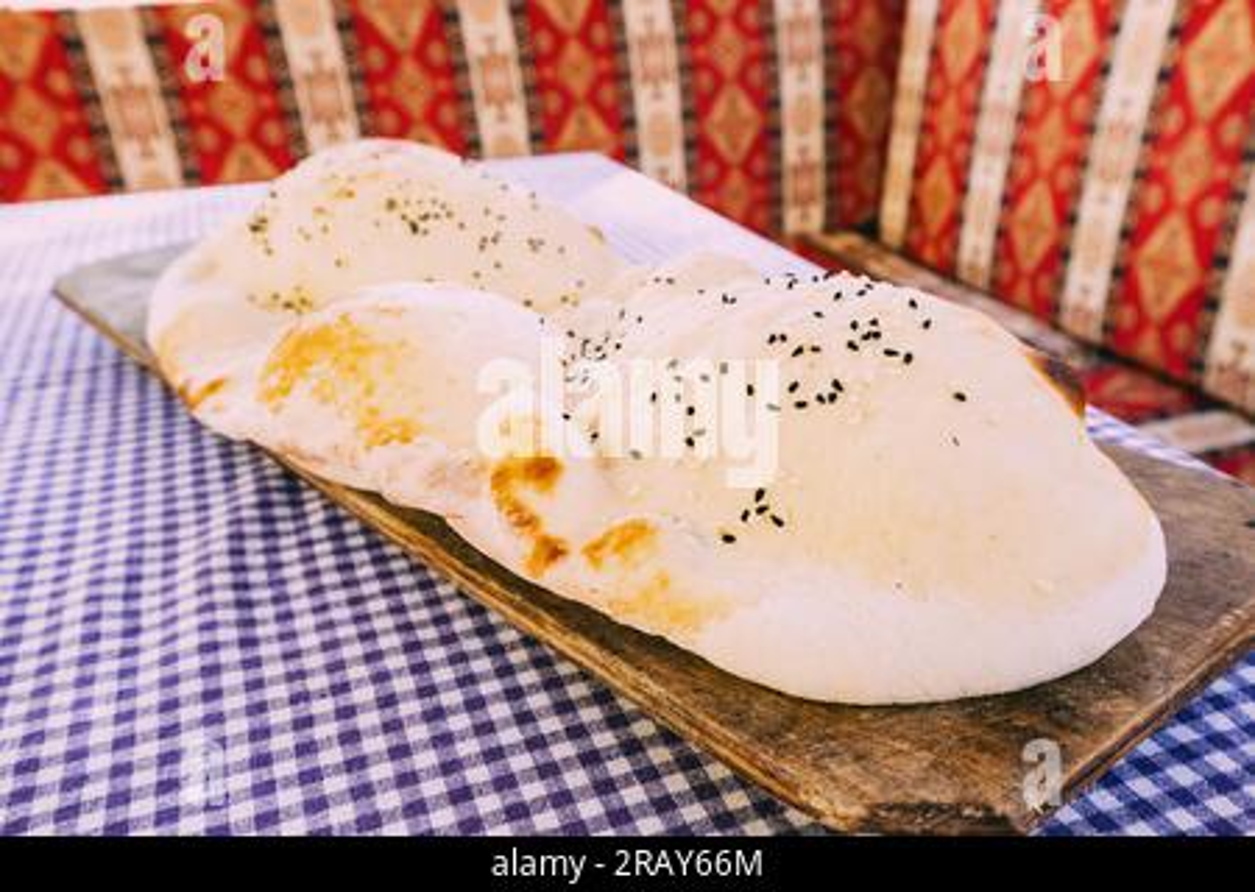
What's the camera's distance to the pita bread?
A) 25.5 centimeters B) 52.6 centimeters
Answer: B
